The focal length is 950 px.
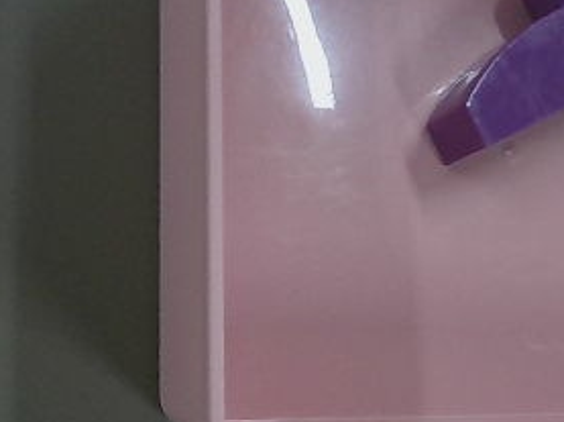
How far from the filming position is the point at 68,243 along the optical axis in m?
0.345

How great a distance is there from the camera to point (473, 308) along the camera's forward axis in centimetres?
39.4

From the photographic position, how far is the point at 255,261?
0.366 m

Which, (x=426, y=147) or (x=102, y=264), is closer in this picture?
(x=102, y=264)

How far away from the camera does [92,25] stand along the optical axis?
363mm

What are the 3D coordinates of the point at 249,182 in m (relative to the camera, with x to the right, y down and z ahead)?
(-0.013, -0.011, 0.371)

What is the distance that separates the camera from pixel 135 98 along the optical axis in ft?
1.193

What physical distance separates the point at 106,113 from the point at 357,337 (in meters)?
0.131

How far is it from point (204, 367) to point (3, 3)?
0.175 m

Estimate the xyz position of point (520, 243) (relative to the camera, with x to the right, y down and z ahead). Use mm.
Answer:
(102, 14, 408)

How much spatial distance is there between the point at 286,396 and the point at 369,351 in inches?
1.54

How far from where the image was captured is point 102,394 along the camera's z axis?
339mm

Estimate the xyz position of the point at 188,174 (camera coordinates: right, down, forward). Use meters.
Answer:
(-0.029, -0.011, 0.292)

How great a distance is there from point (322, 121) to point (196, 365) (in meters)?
0.146

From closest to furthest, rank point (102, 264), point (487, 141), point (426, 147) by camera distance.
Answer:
point (102, 264) < point (487, 141) < point (426, 147)

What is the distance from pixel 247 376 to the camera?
14.06 inches

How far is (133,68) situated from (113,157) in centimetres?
3.7

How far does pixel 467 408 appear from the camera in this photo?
385 millimetres

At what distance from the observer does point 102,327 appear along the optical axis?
0.344 metres

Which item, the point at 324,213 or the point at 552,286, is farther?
the point at 552,286

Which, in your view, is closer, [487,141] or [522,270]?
[487,141]

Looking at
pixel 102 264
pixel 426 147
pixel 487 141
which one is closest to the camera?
pixel 102 264

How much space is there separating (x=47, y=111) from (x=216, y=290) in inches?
5.25
